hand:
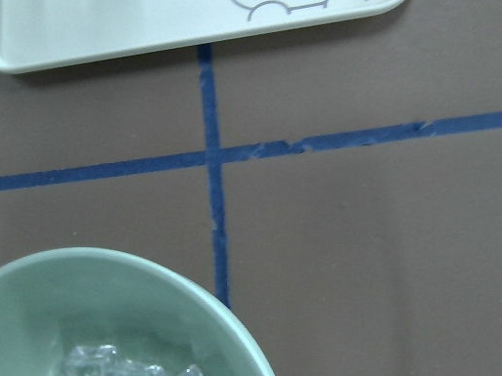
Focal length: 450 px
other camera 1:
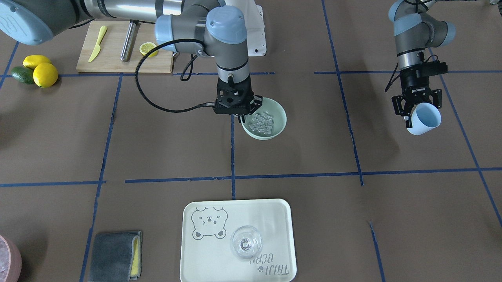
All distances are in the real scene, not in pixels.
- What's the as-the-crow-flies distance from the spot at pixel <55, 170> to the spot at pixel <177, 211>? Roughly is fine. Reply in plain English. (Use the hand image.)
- The vector from the spot at pixel <55, 170> to the spot at pixel <177, 211> has a length of 9 centimetres.
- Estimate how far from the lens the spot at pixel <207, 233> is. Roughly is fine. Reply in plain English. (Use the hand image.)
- The depth at the spot at pixel <207, 233> is 29 centimetres.
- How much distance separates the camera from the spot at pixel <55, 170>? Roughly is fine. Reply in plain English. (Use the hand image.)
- The spot at pixel <55, 170> is at a depth of 32 centimetres.
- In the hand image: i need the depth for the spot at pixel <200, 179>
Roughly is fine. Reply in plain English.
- The depth at the spot at pixel <200, 179> is 30 centimetres.
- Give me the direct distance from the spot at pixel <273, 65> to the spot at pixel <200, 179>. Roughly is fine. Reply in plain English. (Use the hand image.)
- As the crow flies, the spot at pixel <273, 65> to the spot at pixel <200, 179> is 9 centimetres.
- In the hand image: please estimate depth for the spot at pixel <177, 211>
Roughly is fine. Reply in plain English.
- Looking through the camera, the spot at pixel <177, 211> is about 30 centimetres away.
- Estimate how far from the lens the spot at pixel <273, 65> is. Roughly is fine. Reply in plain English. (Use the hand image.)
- The distance from the camera to the spot at pixel <273, 65> is 30 centimetres.
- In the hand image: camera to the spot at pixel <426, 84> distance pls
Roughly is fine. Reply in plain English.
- The spot at pixel <426, 84> has a depth from the camera of 29 centimetres.
